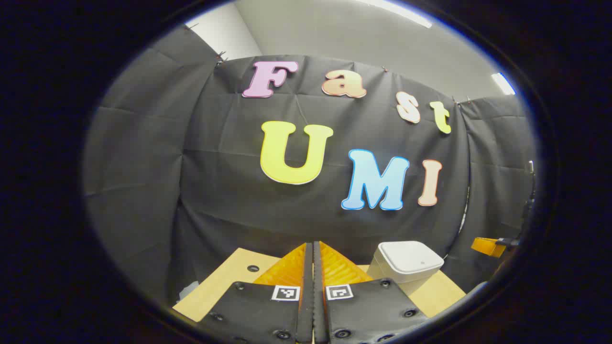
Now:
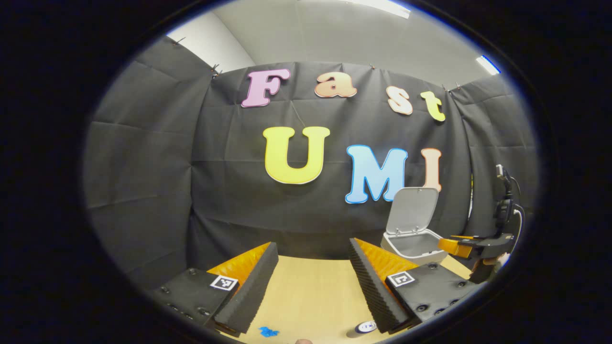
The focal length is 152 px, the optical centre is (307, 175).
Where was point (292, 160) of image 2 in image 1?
[290, 158]
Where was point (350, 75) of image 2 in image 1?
[361, 75]
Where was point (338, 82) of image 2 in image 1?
[348, 81]
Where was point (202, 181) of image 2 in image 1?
[192, 172]
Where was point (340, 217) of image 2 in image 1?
[333, 222]
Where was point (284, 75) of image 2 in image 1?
[292, 68]
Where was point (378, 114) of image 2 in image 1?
[385, 119]
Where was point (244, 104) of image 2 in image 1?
[245, 94]
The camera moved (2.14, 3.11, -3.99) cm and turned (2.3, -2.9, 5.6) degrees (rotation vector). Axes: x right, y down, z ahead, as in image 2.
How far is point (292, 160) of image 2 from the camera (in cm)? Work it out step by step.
Same point in image 1: (290, 158)
Lens distortion: small
With the camera's turn undone = (290, 158) rotated by (-2.3, 2.9, -5.6) degrees = (297, 166)
Shift in y = 166 - 160 = 6 px, too small to triangulate
Depth ≈ 72.9 cm
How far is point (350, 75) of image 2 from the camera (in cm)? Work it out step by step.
Same point in image 1: (361, 75)
Lens distortion: too large to triangulate
Depth ≈ 70.8 cm
